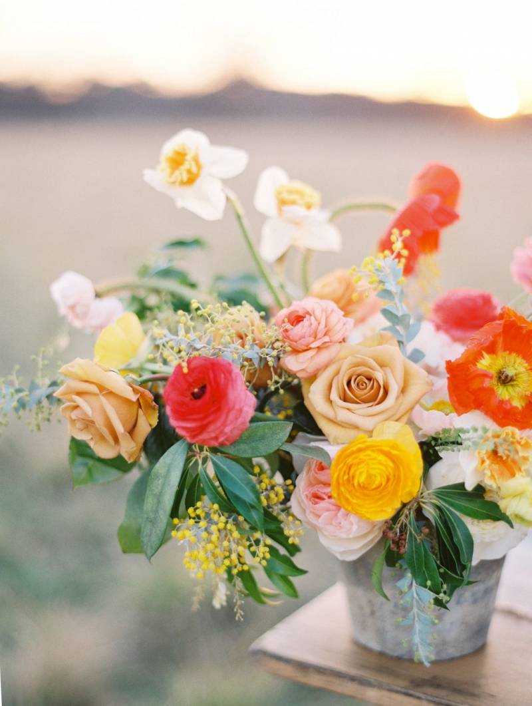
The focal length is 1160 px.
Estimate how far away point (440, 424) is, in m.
0.88
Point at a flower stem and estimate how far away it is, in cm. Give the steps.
Pixel: (151, 287)
Edges: (96, 285), (211, 297)
Size in pixels = √((211 − 96)² + (297 − 285)²) = 116 px
True size ≈ 10.7 cm
Depth = focal length × true size ÷ size in pixels = 1160 × 10.7 ÷ 116 = 107.0 cm
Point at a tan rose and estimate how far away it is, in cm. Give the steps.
Pixel: (363, 391)
Edges: (310, 411), (423, 370)
Size in pixels = √((423 − 310)² + (411 − 370)²) = 120 px
True size ≈ 9.1 cm
Depth = focal length × true size ÷ size in pixels = 1160 × 9.1 ÷ 120 = 88.0 cm
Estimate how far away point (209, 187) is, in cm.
101.0
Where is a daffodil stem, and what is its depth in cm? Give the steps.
Pixel: (253, 247)
Edges: (230, 195), (279, 307)
Size in pixels = √((279 − 230)² + (307 − 195)²) = 122 px
True size ≈ 10.9 cm
Depth = focal length × true size ÷ size in pixels = 1160 × 10.9 ÷ 122 = 103.6 cm
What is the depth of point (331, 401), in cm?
87.9
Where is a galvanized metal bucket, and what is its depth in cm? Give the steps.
Pixel: (386, 613)
Edges: (349, 605), (492, 615)
Size in pixels = √((492 − 349)² + (615 − 605)²) = 143 px
True size ≈ 11.8 cm
Depth = focal length × true size ÷ size in pixels = 1160 × 11.8 ÷ 143 = 95.7 cm
